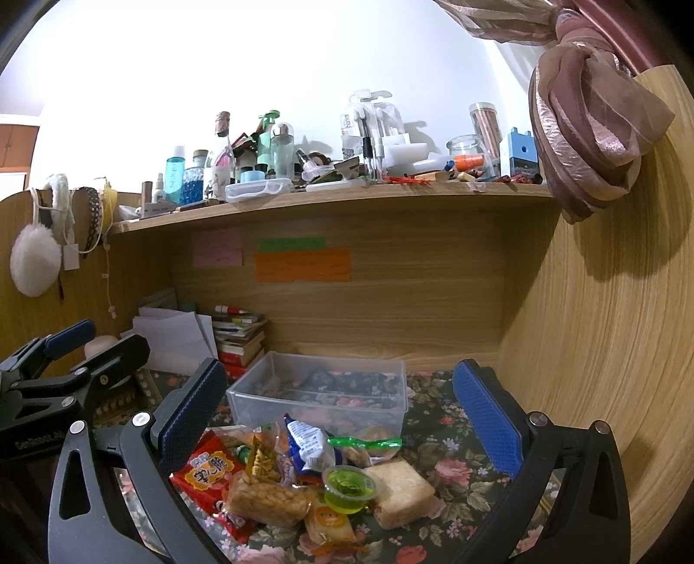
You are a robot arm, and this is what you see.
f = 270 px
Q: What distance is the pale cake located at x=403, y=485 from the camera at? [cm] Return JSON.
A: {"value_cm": 21.4}
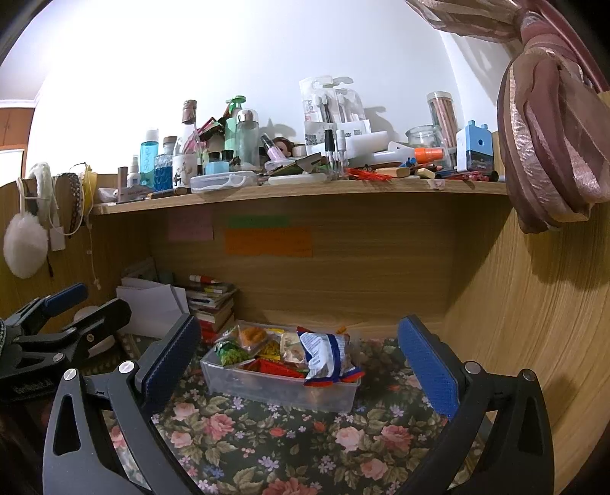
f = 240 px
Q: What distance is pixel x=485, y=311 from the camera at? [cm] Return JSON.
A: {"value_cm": 28.4}
